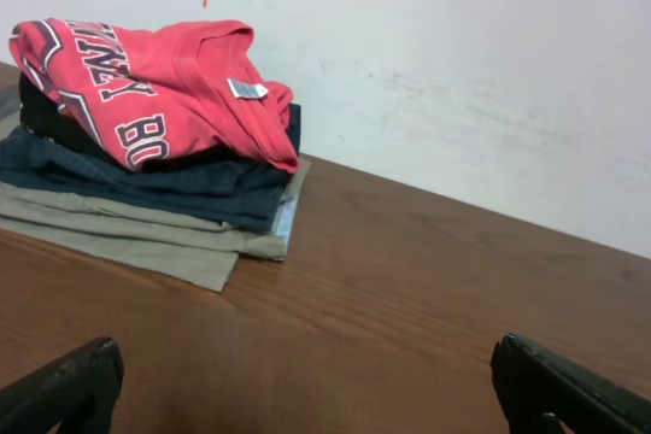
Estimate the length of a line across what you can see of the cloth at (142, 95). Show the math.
Physical size ≈ 22.9 cm
Endpoints: (46, 94), (292, 97)
Apparent size = √((292 − 46)² + (97 − 94)²) = 246 px
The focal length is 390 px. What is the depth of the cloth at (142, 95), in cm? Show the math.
Depth = focal length × physical size ÷ apparent size = 390 × 22.9 ÷ 246 = 36.3 cm
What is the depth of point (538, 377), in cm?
7.8
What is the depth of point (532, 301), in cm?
45.0
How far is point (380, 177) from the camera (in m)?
0.622
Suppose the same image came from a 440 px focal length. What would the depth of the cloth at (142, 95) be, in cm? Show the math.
Depth = focal length × physical size ÷ apparent size = 440 × 22.9 ÷ 246 = 41.0 cm
